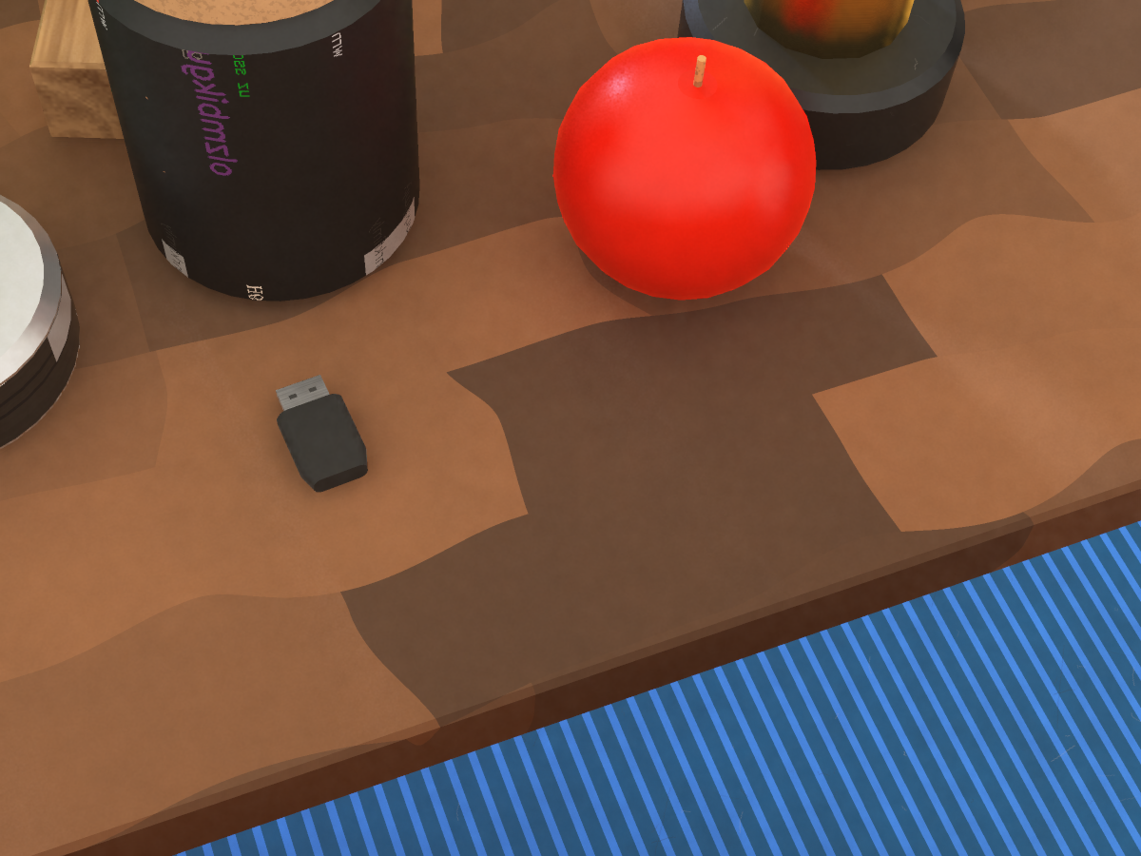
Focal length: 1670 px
viewer distance to pixel 773,67 ... 533 mm
pixel 223,615 observed depth ... 460 mm
the plug located at 320,435 range from camera ... 482 mm
